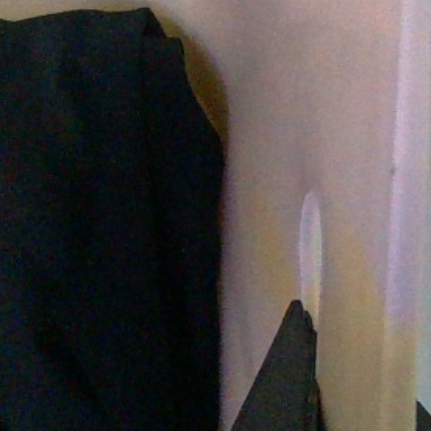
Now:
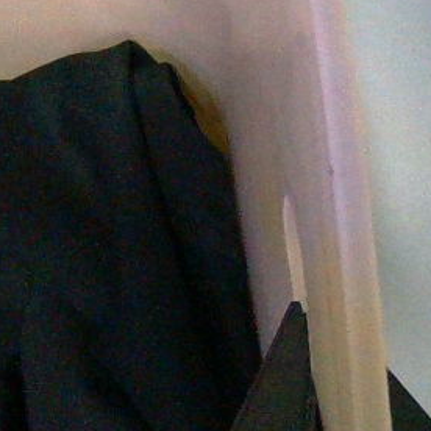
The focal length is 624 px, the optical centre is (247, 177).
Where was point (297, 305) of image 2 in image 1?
on the gripper
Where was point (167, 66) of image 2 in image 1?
moved
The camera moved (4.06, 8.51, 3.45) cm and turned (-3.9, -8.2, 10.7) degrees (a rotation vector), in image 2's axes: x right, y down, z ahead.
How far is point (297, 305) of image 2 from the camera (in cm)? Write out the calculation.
Match in image 1: it moves with the camera, so can't triangulate
Depth by eye ≈ 9.6 cm
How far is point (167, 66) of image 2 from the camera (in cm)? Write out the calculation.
Match in image 1: it moved, so can't triangulate
Depth by eye ≈ 20.5 cm
